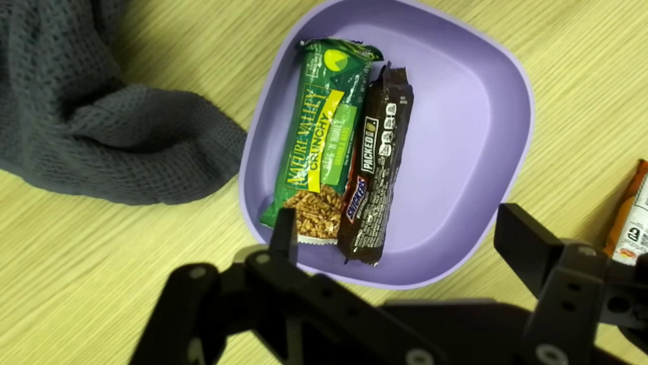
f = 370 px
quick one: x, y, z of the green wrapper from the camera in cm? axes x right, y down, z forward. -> 0.7, -7.4, 22.2
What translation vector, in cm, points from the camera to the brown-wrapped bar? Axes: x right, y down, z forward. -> 3.4, -3.2, 23.3
